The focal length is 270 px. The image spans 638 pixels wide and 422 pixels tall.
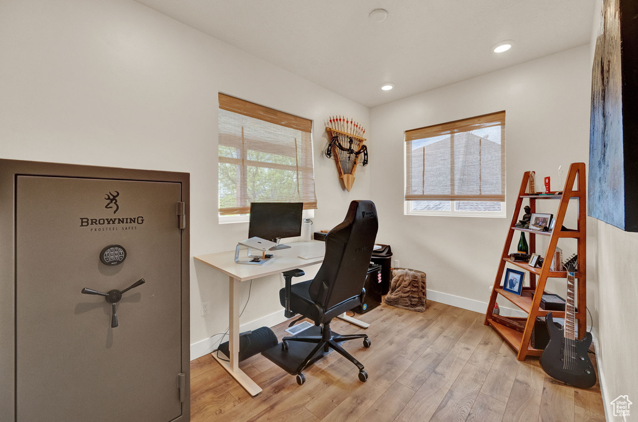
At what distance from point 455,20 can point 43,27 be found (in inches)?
109

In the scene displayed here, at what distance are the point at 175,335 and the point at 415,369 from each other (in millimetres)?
1686

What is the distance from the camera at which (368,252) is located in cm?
196

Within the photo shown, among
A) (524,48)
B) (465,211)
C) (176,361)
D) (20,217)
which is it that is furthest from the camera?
(465,211)

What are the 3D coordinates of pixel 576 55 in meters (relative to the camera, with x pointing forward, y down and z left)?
(2.40, -1.41, -2.33)

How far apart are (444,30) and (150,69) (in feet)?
7.67

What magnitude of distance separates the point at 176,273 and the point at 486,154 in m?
3.17

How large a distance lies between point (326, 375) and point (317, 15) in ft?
8.83

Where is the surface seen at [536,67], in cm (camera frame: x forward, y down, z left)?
(260, -141, -214)

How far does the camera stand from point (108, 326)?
113cm

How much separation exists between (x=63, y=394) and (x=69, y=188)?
81 centimetres

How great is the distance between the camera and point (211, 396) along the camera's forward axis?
5.66 feet

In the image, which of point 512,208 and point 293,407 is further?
point 512,208

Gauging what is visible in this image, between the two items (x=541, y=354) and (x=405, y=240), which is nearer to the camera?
(x=541, y=354)

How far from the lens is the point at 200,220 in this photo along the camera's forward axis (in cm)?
221

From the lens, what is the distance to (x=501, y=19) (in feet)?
6.73

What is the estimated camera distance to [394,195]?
144 inches

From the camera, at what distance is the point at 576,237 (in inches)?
80.0

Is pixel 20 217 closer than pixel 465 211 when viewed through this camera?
Yes

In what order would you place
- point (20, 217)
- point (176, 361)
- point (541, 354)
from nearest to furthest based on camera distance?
point (20, 217) → point (176, 361) → point (541, 354)

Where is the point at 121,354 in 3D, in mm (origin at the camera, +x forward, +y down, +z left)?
(1166, 633, 867)

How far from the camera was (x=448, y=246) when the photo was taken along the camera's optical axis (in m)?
3.20

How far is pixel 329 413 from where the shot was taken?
1.57 m
